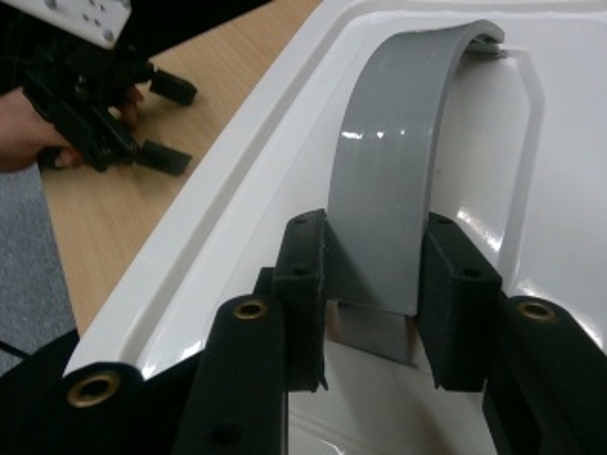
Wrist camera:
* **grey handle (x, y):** [401, 171]
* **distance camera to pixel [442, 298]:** 0.079 meters
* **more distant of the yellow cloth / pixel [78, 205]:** yellow cloth not found
